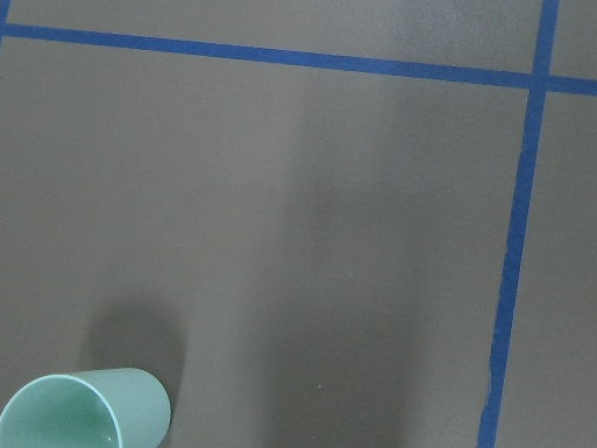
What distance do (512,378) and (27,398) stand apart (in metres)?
0.282

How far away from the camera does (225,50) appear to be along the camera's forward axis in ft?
1.242

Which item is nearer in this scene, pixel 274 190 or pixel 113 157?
pixel 274 190

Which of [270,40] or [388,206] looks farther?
[270,40]

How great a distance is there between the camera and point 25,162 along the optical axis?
40.2cm

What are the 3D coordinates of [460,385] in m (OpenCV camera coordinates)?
(0.099, 0.099, 0.330)

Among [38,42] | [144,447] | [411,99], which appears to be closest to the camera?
[144,447]

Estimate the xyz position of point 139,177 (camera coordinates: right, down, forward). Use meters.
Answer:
(-0.114, -0.033, 0.383)

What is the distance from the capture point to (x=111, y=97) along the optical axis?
0.393 metres

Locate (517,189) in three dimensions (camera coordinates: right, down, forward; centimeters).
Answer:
(13.6, -2.2, 33.3)

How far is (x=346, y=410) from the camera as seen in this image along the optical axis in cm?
34.2

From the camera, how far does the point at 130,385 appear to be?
0.323 m

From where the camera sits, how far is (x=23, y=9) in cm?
41.4

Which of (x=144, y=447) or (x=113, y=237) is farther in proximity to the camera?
(x=113, y=237)

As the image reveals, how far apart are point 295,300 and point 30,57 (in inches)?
10.86

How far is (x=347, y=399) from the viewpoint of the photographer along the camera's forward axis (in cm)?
34.2

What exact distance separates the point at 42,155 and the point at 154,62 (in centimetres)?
10.9

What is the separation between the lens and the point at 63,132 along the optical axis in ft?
1.306

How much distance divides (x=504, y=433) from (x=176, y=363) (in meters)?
0.212

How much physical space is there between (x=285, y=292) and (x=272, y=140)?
0.104 meters

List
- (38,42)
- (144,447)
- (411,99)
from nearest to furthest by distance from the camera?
(144,447) < (411,99) < (38,42)

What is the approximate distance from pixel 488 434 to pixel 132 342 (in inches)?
9.36

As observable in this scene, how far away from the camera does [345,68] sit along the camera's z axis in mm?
360
